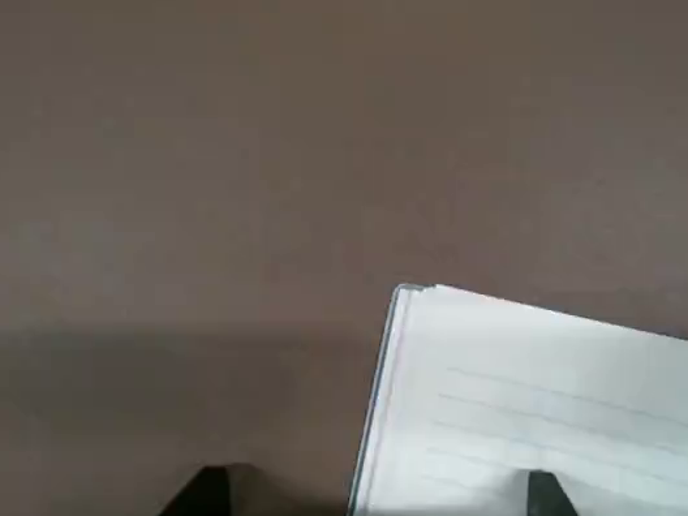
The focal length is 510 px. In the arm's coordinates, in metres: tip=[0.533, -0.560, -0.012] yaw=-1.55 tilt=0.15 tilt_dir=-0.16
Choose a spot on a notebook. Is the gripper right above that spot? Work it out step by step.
Notebook: pixel (682, 444)
Spot straight below the gripper: (380, 476)
Error right in the picture ≈ 0.084 m
Error up in the picture ≈ 0.013 m
Picture right, in the arm's axes = (cos(yaw), sin(yaw)) = (cos(-1.55), sin(-1.55)) = (0.021, -1.000)
Picture up, in the arm's axes = (-sin(yaw), cos(yaw)) = (1.000, 0.021)
Move = error right · picture right + error up · picture up = 0.084 · (0.021, -1.000) + 0.013 · (1.000, 0.021) = (0.015, -0.084) m
New position = tip + move = (0.533, -0.560) + (0.015, -0.084) = (0.548, -0.644) m
Length of the move = √(0.015² + (-0.084)²) = 0.085 m
Lined up (within 0.02 m)? 0.085 ≥ 0.02, so no
